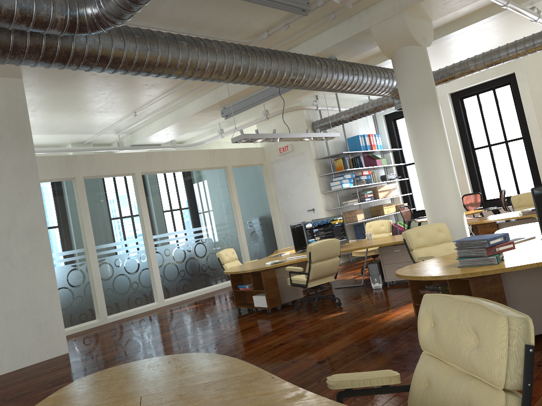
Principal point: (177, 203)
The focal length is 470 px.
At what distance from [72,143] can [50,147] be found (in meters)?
0.59

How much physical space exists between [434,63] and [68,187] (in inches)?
362

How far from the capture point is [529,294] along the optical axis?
160 inches

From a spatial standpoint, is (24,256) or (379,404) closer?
(379,404)

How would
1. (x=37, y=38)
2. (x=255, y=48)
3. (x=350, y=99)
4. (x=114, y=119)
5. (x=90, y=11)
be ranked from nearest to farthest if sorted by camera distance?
(x=90, y=11) → (x=37, y=38) → (x=255, y=48) → (x=114, y=119) → (x=350, y=99)

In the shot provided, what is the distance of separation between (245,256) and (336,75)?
597cm

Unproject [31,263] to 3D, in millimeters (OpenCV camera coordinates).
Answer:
(-2230, 919, 7184)

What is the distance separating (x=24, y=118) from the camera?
24.7 feet

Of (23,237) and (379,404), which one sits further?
(23,237)

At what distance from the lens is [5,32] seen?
13.4 ft

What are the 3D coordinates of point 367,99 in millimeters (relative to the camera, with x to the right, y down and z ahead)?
(5689, -3108, 14027)

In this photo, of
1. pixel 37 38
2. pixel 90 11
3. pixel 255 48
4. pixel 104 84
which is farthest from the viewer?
pixel 104 84

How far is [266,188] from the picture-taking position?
1326 centimetres

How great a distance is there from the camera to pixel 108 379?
2.70 metres

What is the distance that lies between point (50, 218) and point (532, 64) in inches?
462

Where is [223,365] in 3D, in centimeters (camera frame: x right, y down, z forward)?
(25, 89, 256)

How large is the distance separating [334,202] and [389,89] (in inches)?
173

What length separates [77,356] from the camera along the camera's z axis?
692 cm

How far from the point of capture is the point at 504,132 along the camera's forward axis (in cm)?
1226

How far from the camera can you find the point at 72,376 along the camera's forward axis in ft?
19.1

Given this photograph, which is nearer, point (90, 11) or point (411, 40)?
point (90, 11)

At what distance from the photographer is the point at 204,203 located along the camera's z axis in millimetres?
11746

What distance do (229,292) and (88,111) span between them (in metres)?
5.08
